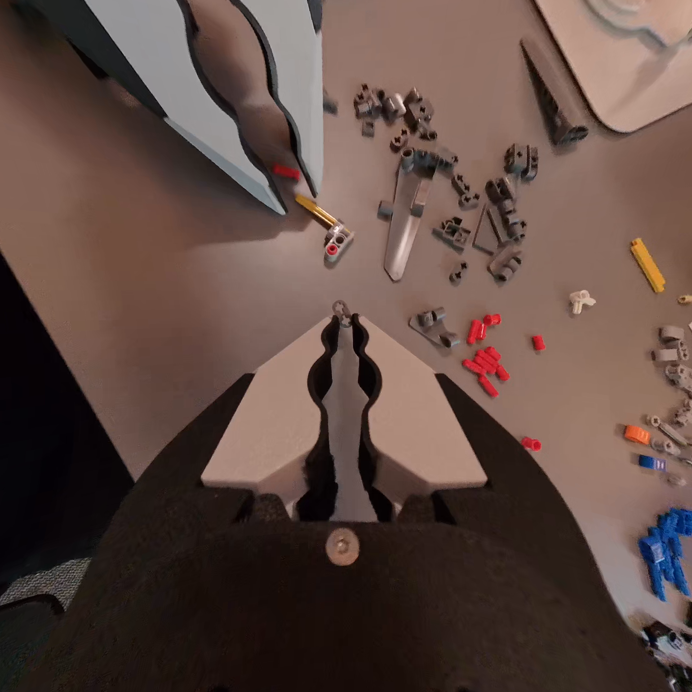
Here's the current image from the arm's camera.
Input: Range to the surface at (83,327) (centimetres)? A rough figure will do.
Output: 14 centimetres
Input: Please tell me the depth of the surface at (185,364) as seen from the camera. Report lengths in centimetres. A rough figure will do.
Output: 15 centimetres
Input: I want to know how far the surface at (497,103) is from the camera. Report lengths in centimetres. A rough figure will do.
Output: 21 centimetres
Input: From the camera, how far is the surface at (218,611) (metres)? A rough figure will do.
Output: 0.04 metres
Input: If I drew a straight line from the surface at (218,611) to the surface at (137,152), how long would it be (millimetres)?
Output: 204 millimetres
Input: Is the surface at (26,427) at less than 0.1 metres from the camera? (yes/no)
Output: no
